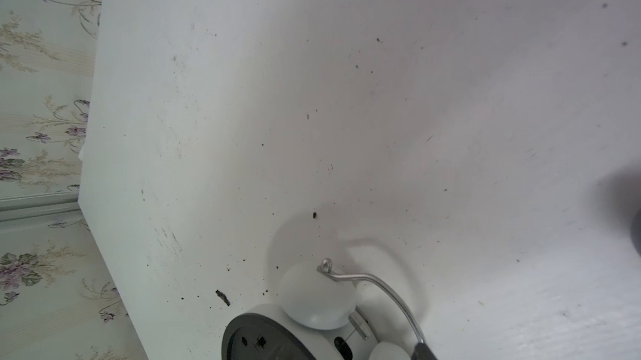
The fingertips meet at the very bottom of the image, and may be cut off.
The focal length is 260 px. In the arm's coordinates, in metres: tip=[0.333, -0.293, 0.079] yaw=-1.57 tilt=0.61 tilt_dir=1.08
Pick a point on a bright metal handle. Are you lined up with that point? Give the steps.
Bright metal handle: pixel (390, 292)
Spot straight below the gripper: (413, 279)
Gap right in the picture ≈ -0.015 m
Gap up in the picture ≈ -0.012 m
Picture right, in the arm's axes = (cos(yaw), sin(yaw)) = (cos(-1.57), sin(-1.57)) = (0.001, -1.000)
Picture up, in the arm's axes = (-sin(yaw), cos(yaw)) = (1.000, 0.001)
Move = gap right × picture right + gap up × picture up = -0.015 × (0.001, -1.000) + (-0.012) × (1.000, 0.001) = (-0.012, 0.015) m
Target = tip + move = (0.333, -0.293) + (-0.012, 0.015) = (0.321, -0.278) m
Length of the move = √((-0.012)² + 0.015²) = 0.019 m
Lined up (within 0.02 m)? 0.019 < 0.02, so yes
